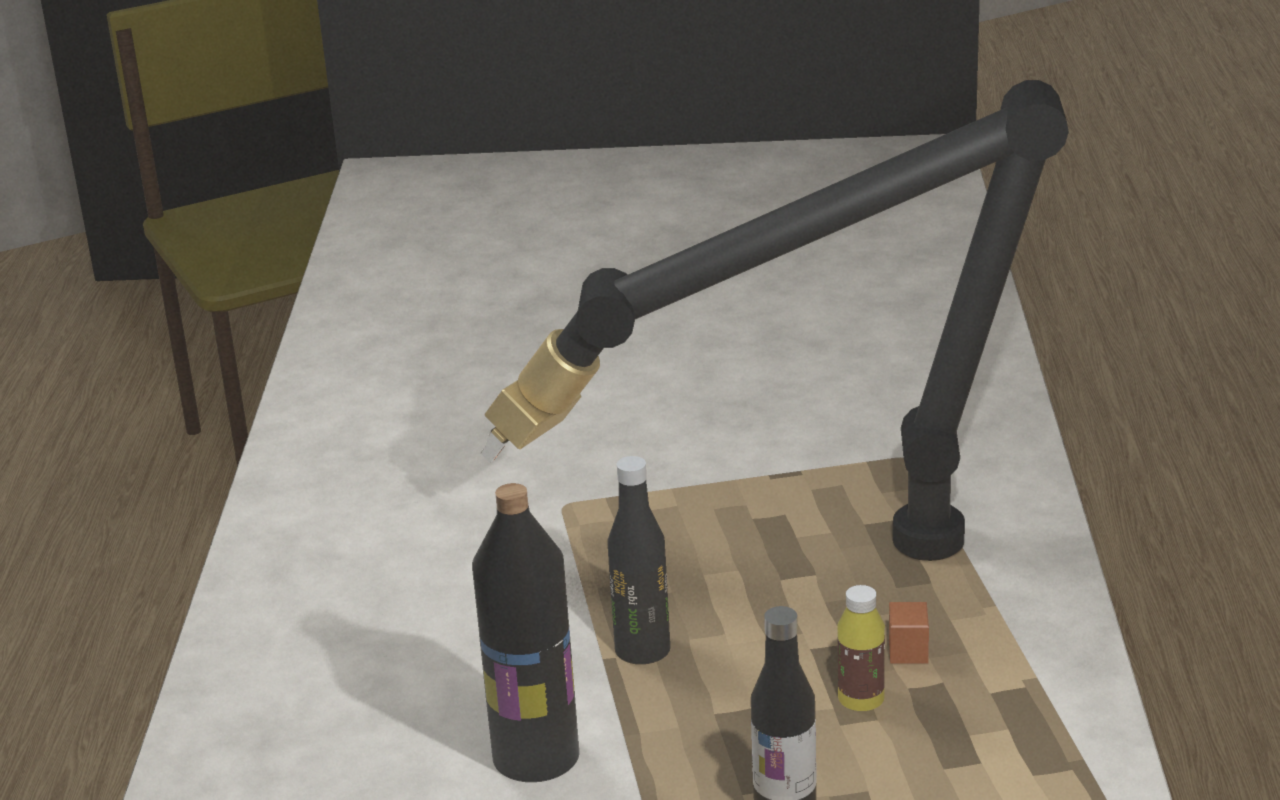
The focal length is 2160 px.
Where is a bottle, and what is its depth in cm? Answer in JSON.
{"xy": [637, 571], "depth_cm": 223.7}
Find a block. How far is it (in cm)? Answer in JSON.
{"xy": [908, 633], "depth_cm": 225.2}
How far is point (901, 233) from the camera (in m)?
3.197
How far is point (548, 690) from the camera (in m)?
2.088
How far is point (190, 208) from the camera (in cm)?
400.5
